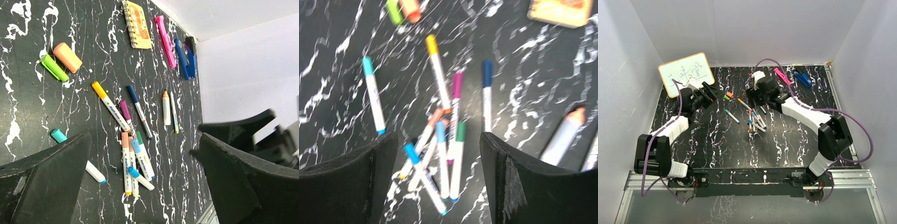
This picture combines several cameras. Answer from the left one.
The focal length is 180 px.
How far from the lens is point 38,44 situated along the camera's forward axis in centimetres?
24.7

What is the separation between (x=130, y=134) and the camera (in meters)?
0.387

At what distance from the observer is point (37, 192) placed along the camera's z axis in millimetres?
78

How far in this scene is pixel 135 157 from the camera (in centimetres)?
39.2

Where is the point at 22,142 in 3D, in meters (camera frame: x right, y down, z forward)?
(-0.150, 0.035, 0.219)

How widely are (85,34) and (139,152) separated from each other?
0.245 meters

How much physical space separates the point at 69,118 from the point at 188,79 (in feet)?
1.707

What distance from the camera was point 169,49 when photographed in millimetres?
567

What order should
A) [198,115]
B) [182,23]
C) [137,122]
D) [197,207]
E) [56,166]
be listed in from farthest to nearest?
1. [198,115]
2. [182,23]
3. [197,207]
4. [137,122]
5. [56,166]

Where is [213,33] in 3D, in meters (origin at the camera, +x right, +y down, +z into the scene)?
(0.299, -0.356, 0.804)

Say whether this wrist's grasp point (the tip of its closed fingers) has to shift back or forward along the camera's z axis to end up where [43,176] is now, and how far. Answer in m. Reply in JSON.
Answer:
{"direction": "back", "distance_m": 0.067}

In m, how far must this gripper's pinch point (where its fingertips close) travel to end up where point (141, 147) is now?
0.257

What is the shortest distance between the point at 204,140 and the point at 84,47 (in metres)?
0.266

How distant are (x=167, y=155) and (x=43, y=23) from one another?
40.6cm

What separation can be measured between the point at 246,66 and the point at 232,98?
5.55 inches

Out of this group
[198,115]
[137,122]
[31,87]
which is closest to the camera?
[31,87]

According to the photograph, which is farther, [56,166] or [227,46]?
[227,46]

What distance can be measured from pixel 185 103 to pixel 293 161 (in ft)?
1.515

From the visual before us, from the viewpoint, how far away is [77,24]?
0.999ft

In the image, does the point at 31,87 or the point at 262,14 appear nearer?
the point at 31,87

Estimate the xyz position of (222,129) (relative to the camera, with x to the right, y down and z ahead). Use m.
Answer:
(0.134, 0.029, 0.319)

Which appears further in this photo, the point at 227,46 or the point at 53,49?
the point at 227,46

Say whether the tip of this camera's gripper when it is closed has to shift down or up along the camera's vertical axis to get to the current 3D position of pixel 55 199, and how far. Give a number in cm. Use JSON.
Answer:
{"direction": "down", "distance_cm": 2.6}

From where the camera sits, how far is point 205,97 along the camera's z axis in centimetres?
83.5

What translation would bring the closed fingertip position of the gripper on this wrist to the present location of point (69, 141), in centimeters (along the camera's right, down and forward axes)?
(-4.7, -0.1, -3.2)

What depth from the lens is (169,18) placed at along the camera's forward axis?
625mm

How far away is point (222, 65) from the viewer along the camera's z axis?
810 millimetres
